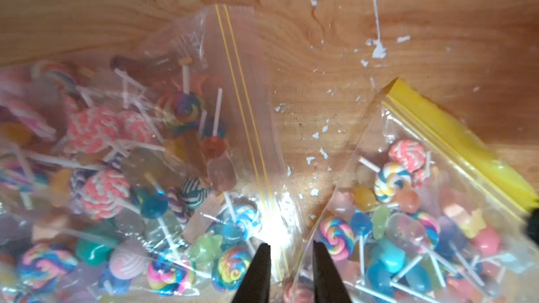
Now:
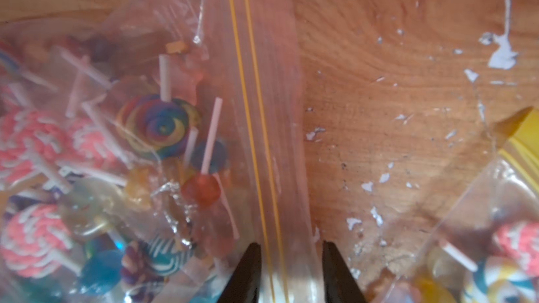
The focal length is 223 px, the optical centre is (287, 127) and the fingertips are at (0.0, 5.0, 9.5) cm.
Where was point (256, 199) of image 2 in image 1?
[249, 152]
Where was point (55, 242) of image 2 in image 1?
[118, 193]
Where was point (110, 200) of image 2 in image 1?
[154, 161]
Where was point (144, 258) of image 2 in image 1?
[179, 197]
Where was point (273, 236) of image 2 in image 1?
[262, 176]
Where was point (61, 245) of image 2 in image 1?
[122, 194]
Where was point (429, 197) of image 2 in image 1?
[352, 137]
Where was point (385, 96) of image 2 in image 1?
[319, 79]
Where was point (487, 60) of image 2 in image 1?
[371, 54]
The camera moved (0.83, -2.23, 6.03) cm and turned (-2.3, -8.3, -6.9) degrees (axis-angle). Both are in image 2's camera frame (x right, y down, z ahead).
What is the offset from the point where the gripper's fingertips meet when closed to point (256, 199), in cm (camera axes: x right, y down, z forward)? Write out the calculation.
Match in image 1: (249, 152)
Lens distortion: small
With the camera's turn undone = (249, 152) rotated by (2.3, 8.3, 6.9) degrees = (280, 140)
Parallax in y = 140 - 199 = -59 px
Pixels from centre = 140 - 127 = 13 px
Depth = (focal length * move down - pixels from centre * move ahead) / parallax = (223 * (-2.23) - 13 * 6.03) / (-59) = (-497.29 - 78.39) / (-59) = -575.68 / (-59) = 9.8 cm
Right of the camera: about -1.4 cm
Down from the camera: about 2.9 cm
From the fingertips = (right, down, depth) - fingertips = (-1.4, 2.9, 9.8) - (0.0, 5.0, 9.5) = (-1.4, -2.1, 0.3) cm
Between the fingers? maybe
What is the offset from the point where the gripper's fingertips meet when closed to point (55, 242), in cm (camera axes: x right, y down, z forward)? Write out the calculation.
Match in image 1: (118, 193)
Lens distortion: small
With the camera's turn undone = (118, 193) rotated by (2.3, 8.3, 6.9) degrees = (160, 161)
Parallax in x = 160 - 55 = 105 px
Pixels from centre = 160 - 287 = -127 px
Depth = (focal length * move right - pixels from centre * move ahead) / parallax = (223 * 0.83 - (-127) * 6.03) / 105 = (185.09 - (-765.81)) / 105 = 950.9 / 105 = 9.1 cm
Right of the camera: about -9.5 cm
Down from the camera: about 4.4 cm
From the fingertips = (right, down, depth) - fingertips = (-9.5, 4.4, 9.1) - (0.0, 5.0, 9.5) = (-9.5, -0.6, -0.4) cm
Between the fingers? no
